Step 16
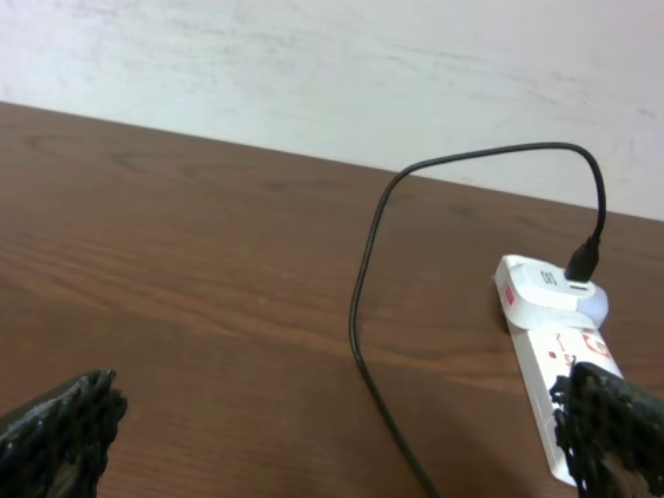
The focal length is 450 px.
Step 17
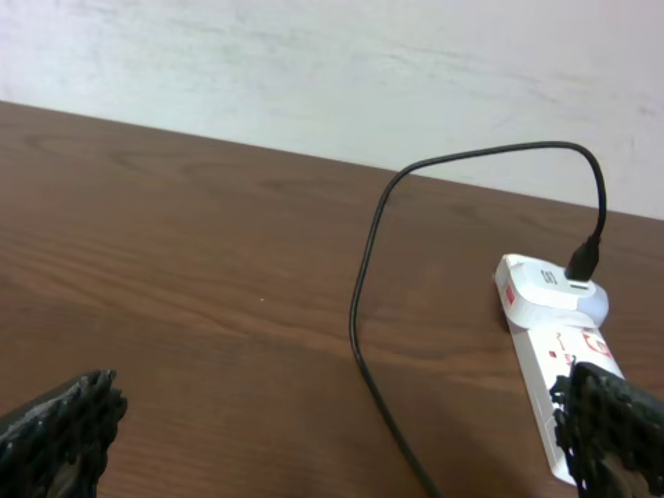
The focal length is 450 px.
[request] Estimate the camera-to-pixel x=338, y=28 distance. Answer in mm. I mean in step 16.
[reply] Around 530 mm.
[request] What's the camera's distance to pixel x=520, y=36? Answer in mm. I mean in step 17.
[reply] The depth is 514 mm.
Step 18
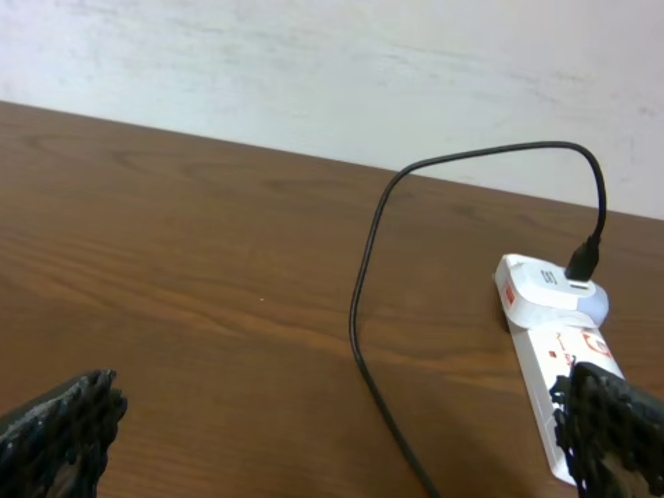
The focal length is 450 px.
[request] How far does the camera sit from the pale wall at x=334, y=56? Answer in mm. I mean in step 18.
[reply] Maybe 548 mm.
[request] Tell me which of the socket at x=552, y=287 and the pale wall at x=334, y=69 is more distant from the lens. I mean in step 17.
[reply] My answer is the pale wall.
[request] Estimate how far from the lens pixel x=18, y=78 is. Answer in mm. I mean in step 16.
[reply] The depth is 607 mm.
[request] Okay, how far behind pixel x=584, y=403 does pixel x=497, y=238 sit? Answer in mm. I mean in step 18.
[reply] Pixel x=497, y=238 is 387 mm farther back.
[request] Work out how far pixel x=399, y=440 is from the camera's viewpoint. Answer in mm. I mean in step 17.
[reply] About 261 mm.
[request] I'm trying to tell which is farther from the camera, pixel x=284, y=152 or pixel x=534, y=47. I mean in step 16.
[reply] Farther: pixel x=284, y=152
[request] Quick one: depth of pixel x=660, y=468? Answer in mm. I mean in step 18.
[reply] Maybe 63 mm.
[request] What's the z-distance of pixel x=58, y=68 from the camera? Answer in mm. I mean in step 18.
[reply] 592 mm.
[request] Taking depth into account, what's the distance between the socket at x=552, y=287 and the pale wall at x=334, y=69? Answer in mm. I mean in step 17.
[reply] Somewhere around 376 mm.
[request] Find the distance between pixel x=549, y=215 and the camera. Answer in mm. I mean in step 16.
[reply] Around 532 mm.
